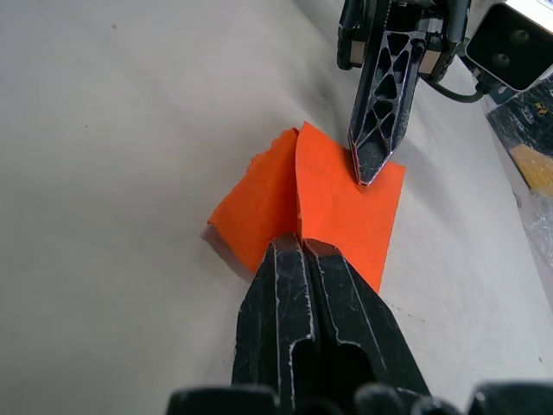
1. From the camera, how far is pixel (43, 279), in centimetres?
7.0 cm
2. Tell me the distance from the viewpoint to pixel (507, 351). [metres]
0.184 m
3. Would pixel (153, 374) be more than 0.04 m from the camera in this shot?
yes
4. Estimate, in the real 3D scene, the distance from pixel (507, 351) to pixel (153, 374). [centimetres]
19.3 cm
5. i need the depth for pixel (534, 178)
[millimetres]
377 mm
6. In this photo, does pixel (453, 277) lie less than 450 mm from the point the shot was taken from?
yes
